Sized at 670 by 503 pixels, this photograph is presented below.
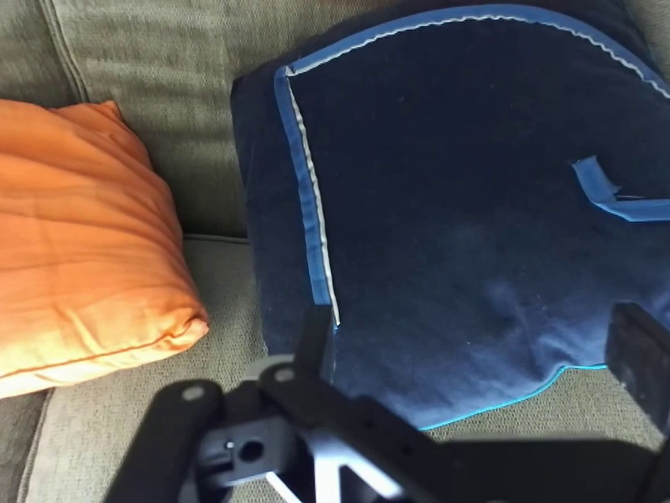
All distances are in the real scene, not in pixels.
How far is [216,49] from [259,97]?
0.13 m

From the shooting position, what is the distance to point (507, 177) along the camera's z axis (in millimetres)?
351

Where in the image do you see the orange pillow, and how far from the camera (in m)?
(53, 244), 0.486 m

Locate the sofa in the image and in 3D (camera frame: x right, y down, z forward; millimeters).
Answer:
(102,412), at (-231, 161, 533)

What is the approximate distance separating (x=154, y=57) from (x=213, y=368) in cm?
34.5

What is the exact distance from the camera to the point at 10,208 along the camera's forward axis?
498 millimetres

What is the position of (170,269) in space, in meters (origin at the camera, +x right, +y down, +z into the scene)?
(-0.157, 0.017, 0.507)

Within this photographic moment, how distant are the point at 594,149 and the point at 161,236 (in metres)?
0.40

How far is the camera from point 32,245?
482 mm

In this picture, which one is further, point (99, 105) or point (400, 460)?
point (99, 105)

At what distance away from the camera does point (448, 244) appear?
14.09 inches

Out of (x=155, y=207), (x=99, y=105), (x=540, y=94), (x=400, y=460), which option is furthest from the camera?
(x=99, y=105)

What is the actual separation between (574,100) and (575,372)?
0.894ft

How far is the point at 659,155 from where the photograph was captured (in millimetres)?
329

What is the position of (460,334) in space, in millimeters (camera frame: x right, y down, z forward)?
(89, 59, 358)

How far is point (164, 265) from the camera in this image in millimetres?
506

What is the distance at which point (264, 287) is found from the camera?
1.451 feet

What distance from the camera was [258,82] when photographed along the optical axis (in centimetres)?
49.2

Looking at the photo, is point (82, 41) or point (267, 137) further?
point (82, 41)
